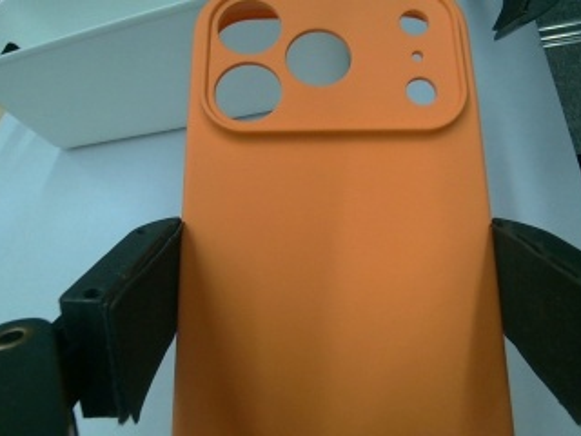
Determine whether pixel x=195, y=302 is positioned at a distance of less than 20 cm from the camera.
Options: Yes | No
Yes

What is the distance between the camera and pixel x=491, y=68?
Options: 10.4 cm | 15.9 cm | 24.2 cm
24.2 cm

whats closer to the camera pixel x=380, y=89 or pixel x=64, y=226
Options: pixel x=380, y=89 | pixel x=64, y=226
pixel x=380, y=89

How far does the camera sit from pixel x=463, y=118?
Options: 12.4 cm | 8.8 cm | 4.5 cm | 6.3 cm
8.8 cm

